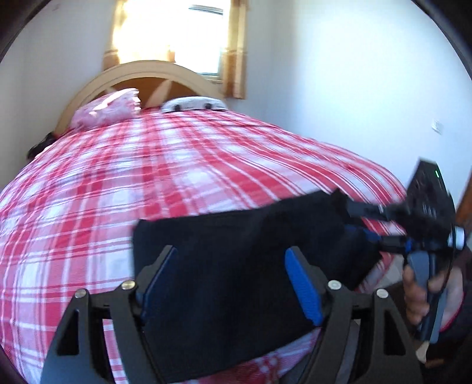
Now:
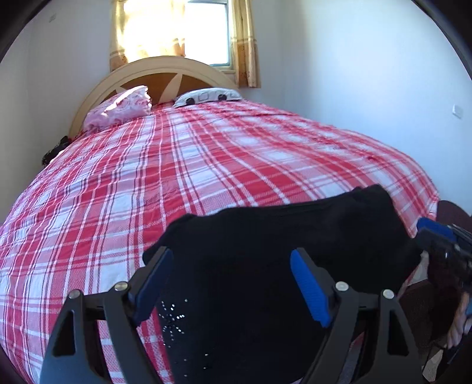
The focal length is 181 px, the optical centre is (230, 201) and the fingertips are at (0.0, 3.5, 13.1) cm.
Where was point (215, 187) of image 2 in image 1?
[211, 186]
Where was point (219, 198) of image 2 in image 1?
[216, 195]
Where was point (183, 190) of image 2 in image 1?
[181, 188]
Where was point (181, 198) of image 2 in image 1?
[179, 195]
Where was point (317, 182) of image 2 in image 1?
[302, 186]
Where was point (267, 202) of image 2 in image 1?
[260, 199]
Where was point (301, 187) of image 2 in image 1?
[288, 188]
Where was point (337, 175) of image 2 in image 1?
[318, 181]
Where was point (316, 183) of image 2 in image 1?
[301, 186]
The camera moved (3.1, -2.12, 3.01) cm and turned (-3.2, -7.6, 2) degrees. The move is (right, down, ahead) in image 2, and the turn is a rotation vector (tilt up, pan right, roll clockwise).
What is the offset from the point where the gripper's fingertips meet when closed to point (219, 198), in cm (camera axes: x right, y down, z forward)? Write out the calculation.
Match in image 1: (216, 195)
Lens distortion: small
Corrected for the turn = (216, 195) rotated by (3.2, 7.6, -2) degrees = (240, 185)
Disparity in x = 240 - 219 = 21 px
Pixels from centre = 240 - 230 = 10 px
Depth = (focal length * move right - pixels from centre * move ahead) / disparity = (181 * 3.1 - 10 * 3.01) / 21 = (561.1 - 30.1) / 21 = 531 / 21 = 25.3 cm
Right of the camera = (x - centre x) * depth / focal length = (219 - 230) * 25.3 / 181 = -1.5 cm
Down from the camera = (y - centre y) * depth / focal length = (198 - 201) * 25.3 / 181 = -0.4 cm
Offset = (right, down, depth) - fingertips = (-1.5, -0.4, 25.3) - (0.0, 3.5, 13.1) = (-1.5, -3.9, 12.2) cm
Is that point where the fingertips would close? no
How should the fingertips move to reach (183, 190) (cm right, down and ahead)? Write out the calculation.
Match in image 1: (181, 188)
Lens distortion: small
Corrected for the turn = (181, 188) rotated by (3.2, 7.6, -2) degrees = (205, 180)
Disparity in x = 205 - 183 = 22 px
Pixels from centre = 205 - 230 = -25 px
Depth = (focal length * move right - pixels from centre * move ahead) / disparity = (181 * 3.1 - (-25) * 3.01) / 22 = (561.1 - (-75.25)) / 22 = 636.35 / 22 = 28.9 cm
Right of the camera: about -7.7 cm
Down from the camera: about -1.8 cm
Offset = (right, down, depth) - fingertips = (-7.7, -1.8, 28.9) - (0.0, 3.5, 13.1) = (-7.7, -5.3, 15.8) cm
Is that point where the fingertips would close? no
